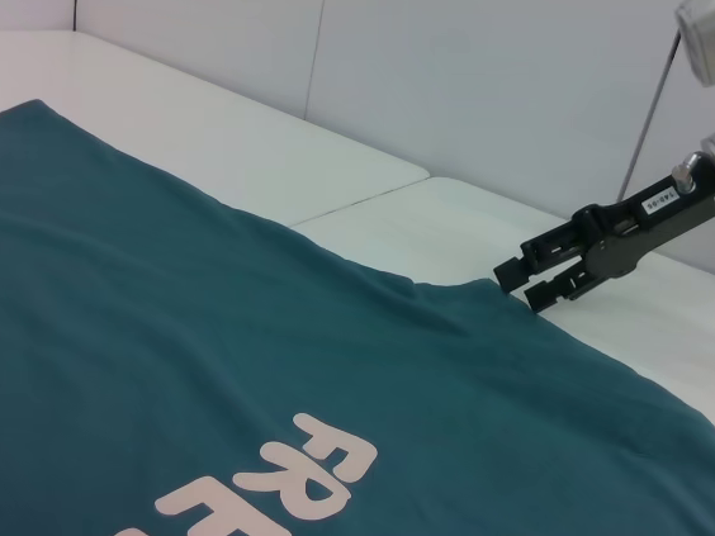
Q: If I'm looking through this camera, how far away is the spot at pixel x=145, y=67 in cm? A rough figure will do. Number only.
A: 100
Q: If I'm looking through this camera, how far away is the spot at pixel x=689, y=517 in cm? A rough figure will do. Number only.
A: 38
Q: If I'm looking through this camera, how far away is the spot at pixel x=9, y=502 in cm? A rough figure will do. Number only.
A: 31
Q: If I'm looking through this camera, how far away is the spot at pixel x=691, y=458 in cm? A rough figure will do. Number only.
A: 42
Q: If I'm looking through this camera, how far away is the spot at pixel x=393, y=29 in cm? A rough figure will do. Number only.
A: 86
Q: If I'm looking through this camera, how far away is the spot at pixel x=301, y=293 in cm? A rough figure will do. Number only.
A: 52
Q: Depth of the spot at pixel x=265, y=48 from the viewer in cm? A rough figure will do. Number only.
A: 95
